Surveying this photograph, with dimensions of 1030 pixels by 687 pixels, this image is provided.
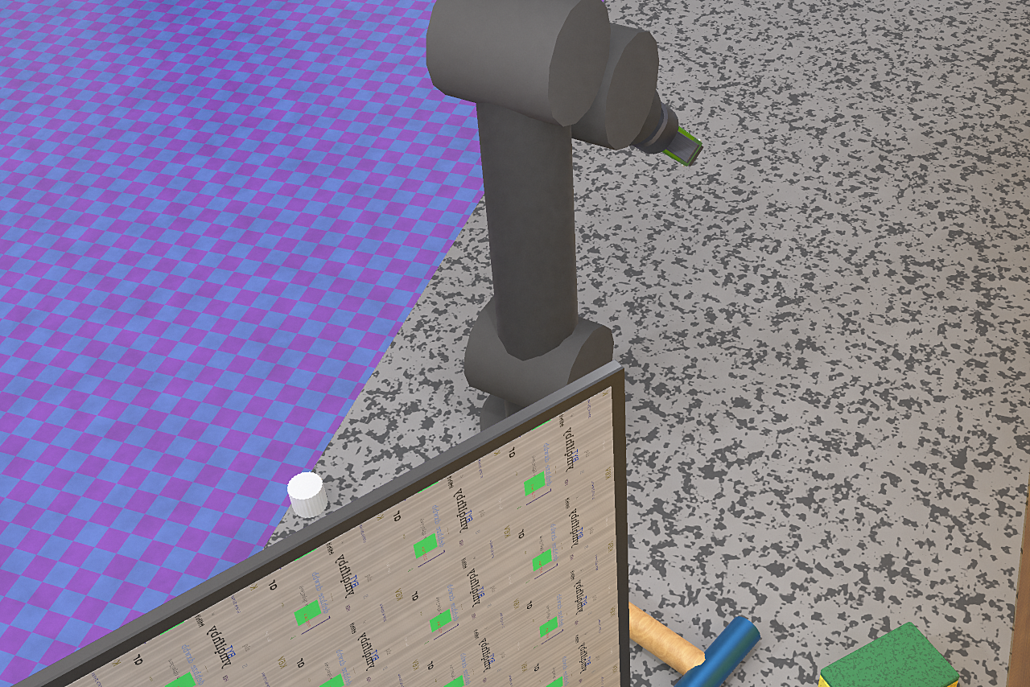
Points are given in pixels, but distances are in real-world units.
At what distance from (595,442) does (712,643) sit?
0.43 metres

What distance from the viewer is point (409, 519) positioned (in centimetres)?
61.0

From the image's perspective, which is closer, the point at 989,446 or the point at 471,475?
the point at 471,475

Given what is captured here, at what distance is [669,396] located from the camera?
4.123 feet

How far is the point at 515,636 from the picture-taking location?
2.396ft

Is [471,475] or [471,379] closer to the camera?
[471,475]

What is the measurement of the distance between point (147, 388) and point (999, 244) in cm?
152.3

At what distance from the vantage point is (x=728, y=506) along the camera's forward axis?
1152 mm

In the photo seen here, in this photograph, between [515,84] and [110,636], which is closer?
[110,636]

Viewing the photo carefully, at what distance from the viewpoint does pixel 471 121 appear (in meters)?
2.84

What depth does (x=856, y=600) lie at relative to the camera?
3.509 feet

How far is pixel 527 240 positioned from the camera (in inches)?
39.90

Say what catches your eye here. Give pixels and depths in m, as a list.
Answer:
- cap (307,495): 1.163 m

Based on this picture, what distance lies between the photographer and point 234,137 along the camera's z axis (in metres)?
2.87

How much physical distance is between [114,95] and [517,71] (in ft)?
7.85

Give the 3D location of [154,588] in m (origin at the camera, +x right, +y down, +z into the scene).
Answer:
(-0.568, 0.385, 1.966)

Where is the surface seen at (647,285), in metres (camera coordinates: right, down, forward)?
(0.146, -0.063, 1.379)

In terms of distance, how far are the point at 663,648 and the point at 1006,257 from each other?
0.64m
